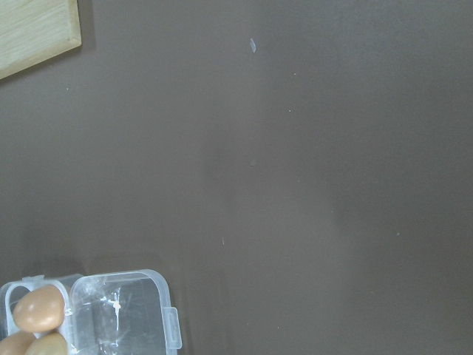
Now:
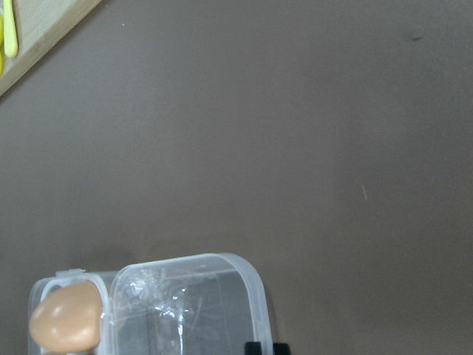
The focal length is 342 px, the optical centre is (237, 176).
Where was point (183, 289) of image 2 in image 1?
[119, 288]
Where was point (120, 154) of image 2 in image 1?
[67, 190]
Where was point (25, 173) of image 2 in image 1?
out of view
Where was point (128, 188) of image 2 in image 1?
[74, 216]
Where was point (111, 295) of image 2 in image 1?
[71, 295]
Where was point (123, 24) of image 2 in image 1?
[68, 89]
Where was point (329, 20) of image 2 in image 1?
[211, 139]
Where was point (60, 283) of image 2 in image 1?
[25, 285]
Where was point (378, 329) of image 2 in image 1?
[225, 309]
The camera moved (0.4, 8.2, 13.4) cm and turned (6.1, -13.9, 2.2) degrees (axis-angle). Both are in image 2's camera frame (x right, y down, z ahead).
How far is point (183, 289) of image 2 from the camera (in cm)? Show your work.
Match in image 1: (119, 288)
Lens distortion: small
With the camera's turn undone = (119, 288) rotated by (-6.1, 13.9, -2.2) degrees = (208, 326)
Disparity in y = 326 - 289 = 37 px
Pixels from centre = 326 - 176 = 150 px
Depth = (focal length * move down - pixels from centre * move ahead) / disparity = (342 * 8.2 - 150 * 13.4) / 37 = (2804.4 - 2010) / 37 = 794.4 / 37 = 21.5 cm
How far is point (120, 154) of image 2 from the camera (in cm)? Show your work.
Match in image 1: (67, 190)
Lens distortion: small
With the camera's turn undone = (67, 190) rotated by (-6.1, 13.9, -2.2) degrees = (161, 229)
Disparity in y = 229 - 154 = 75 px
Pixels from centre = 229 - 176 = 53 px
Depth = (focal length * move down - pixels from centre * move ahead) / disparity = (342 * 8.2 - 53 * 13.4) / 75 = (2804.4 - 710.2) / 75 = 2094.2 / 75 = 27.9 cm
